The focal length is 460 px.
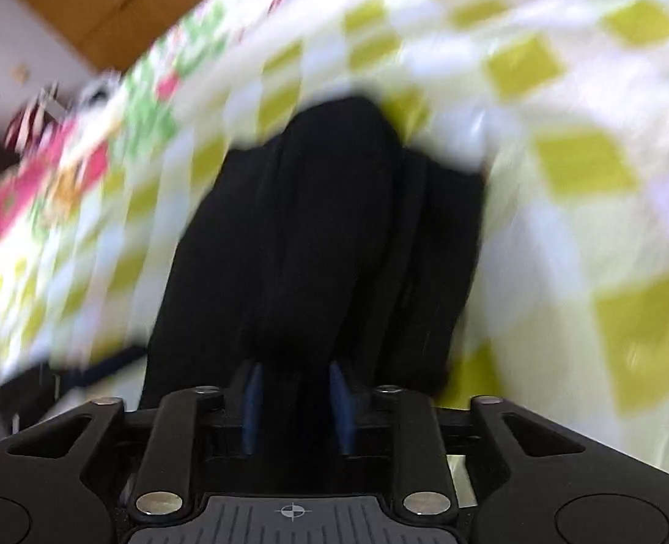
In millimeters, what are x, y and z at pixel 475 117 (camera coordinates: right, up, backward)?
(94, 101, -279)

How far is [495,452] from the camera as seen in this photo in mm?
72

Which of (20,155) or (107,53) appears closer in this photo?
(20,155)

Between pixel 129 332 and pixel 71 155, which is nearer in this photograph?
pixel 129 332

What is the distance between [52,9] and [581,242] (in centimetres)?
265.4

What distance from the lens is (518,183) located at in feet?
0.750

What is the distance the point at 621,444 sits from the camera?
5.29 inches

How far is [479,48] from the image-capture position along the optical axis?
1.047ft

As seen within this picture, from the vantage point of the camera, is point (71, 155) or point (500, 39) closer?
point (500, 39)

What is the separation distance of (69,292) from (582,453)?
0.597 meters

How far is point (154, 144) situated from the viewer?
1.959 ft

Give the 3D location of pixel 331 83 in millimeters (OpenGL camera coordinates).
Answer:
(0, 174, -397)

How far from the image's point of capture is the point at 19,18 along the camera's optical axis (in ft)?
5.592

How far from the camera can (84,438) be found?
0.224ft

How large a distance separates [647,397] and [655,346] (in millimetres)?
22

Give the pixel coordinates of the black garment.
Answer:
(325,227)

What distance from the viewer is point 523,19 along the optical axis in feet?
1.025

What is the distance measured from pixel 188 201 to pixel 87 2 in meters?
2.176
